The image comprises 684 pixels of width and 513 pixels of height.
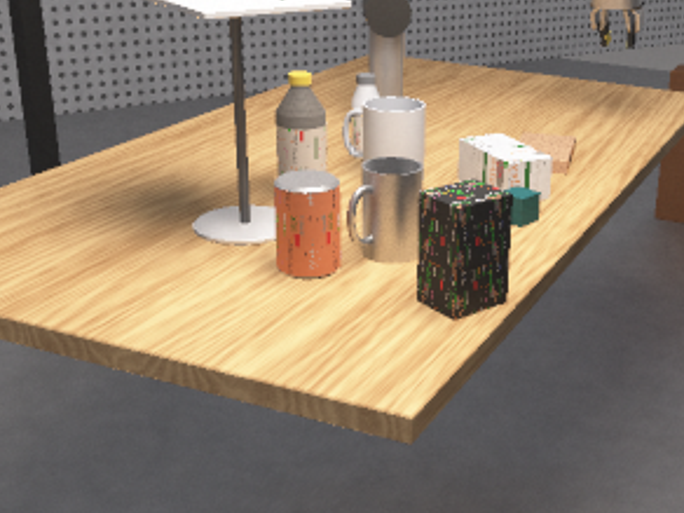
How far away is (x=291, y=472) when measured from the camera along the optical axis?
2113 mm

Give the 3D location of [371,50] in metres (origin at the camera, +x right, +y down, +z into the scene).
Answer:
(0.050, -0.343, 1.764)

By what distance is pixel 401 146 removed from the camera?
1.502 m

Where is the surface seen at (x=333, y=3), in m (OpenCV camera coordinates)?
(-0.008, -0.289, 1.219)

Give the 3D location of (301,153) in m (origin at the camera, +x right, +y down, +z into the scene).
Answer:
(-0.053, -0.140, 1.446)

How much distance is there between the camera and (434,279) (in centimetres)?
112.3

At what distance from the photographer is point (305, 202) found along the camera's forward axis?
1180 millimetres

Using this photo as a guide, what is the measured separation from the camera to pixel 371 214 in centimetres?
124.8

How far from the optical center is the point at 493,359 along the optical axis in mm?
2533

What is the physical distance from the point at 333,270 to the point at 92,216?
0.370 meters

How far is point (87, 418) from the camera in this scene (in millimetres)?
2331

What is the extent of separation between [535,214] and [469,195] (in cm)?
31.3

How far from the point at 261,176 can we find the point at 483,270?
1.791 feet

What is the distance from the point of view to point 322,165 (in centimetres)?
146.7

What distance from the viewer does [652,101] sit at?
2.017 meters
